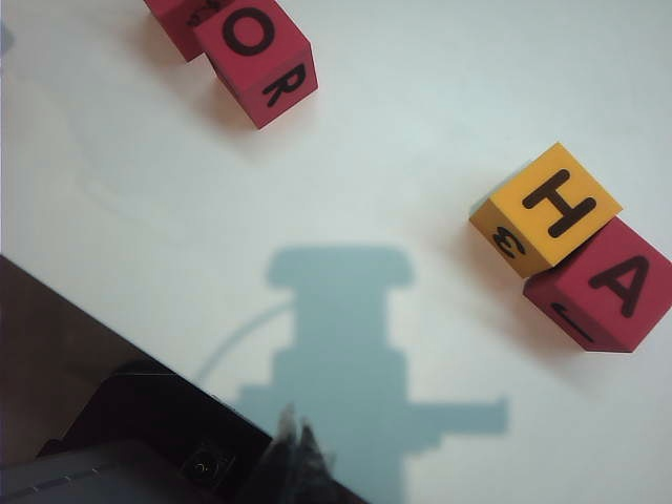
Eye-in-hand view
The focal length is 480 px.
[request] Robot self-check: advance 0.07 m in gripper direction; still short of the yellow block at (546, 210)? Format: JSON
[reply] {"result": true}
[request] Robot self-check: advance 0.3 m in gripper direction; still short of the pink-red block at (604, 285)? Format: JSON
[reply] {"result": false}
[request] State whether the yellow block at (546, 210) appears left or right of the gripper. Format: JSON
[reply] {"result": "right"}
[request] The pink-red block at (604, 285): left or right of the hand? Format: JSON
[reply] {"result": "right"}
